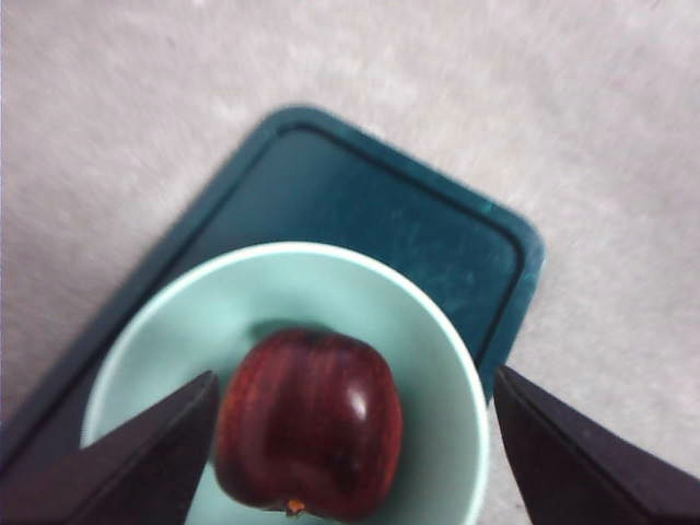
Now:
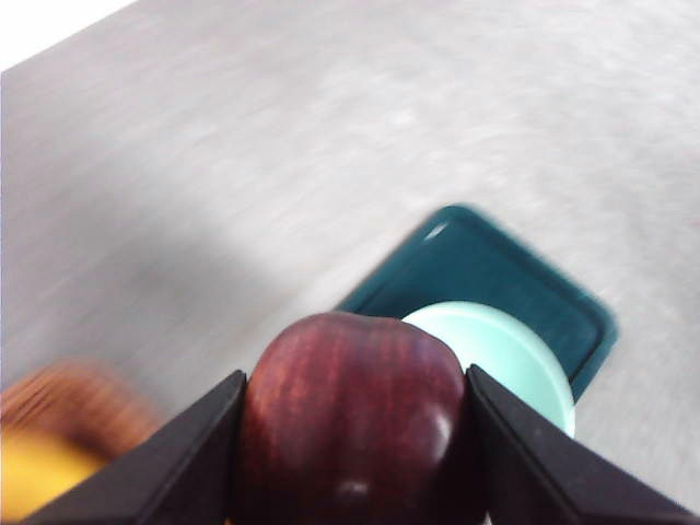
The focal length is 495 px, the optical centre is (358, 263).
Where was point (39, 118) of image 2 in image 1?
out of view
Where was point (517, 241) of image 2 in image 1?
[385, 145]
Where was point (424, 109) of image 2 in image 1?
out of view
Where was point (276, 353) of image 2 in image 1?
moved
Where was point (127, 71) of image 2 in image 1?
out of view
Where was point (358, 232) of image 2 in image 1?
[138, 173]
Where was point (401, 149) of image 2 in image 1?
[197, 39]
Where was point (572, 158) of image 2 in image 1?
[446, 21]
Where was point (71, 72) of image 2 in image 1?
out of view
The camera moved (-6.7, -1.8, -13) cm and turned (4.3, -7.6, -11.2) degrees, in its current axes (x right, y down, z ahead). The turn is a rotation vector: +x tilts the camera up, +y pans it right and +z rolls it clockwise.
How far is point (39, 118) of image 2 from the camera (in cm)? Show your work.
Match in image 1: out of view, so can't triangulate
Depth by eye ~ 41.4 cm
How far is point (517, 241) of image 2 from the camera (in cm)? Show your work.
Match in image 1: (385, 145)
Lens distortion: small
Corrected for the turn = (385, 145) rotated by (-4.3, 7.6, 11.2) degrees = (470, 196)
Shift in x = 470 - 517 = -47 px
Pixels from centre = 470 - 358 = 112 px
Depth = (focal length * move right - pixels from centre * move ahead) / shift = (495 * (-6.7) - 112 * (-13)) / (-47) = (-3316.5 - (-1456)) / (-47) = -1860.5 / (-47) = 39.6 cm
